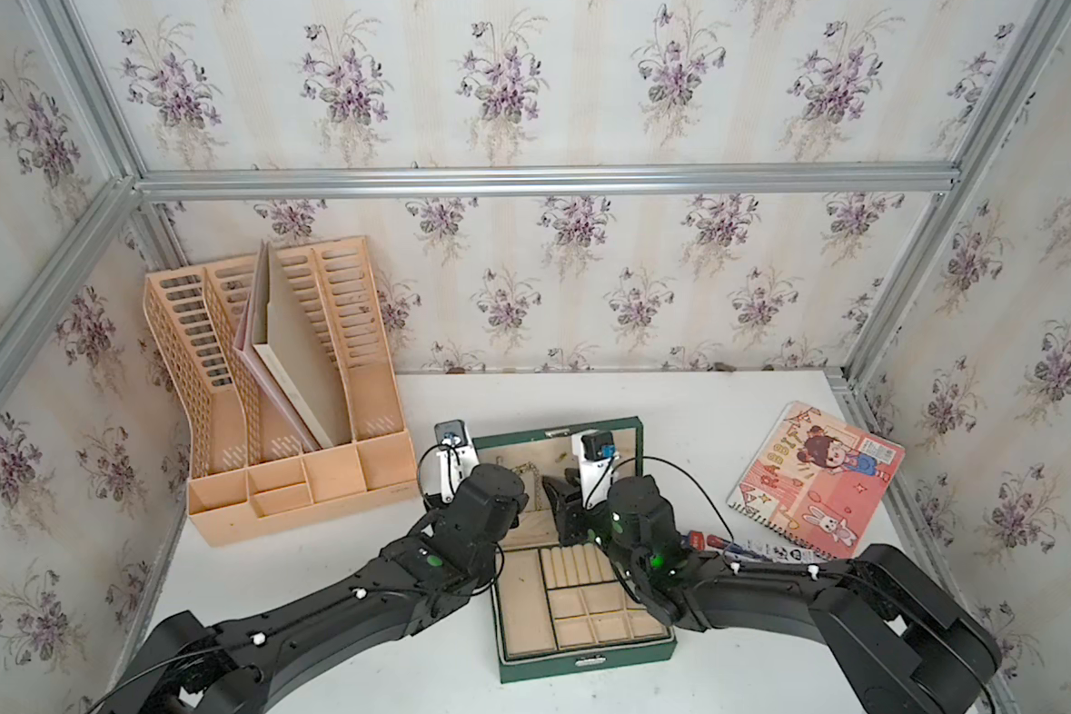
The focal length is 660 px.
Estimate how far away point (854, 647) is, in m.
0.484
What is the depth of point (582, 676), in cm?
86.9
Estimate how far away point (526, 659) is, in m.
0.828
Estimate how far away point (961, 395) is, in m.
1.017
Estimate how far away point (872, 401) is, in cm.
124.3
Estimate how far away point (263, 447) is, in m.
1.111
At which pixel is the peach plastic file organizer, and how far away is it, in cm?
(272, 371), 87.7 cm
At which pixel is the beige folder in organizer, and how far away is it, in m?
(286, 336), 1.014 m
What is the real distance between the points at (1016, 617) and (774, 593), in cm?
59.0
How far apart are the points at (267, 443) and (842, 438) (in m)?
0.980
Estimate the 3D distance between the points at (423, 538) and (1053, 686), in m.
0.809
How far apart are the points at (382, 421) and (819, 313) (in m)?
0.804
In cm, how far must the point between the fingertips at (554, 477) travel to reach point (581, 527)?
10.8
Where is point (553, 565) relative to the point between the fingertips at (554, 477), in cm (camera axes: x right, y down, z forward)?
0.0, 12.3, 1.7
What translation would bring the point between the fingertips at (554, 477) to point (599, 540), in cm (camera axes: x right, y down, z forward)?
4.7, 6.8, -11.6
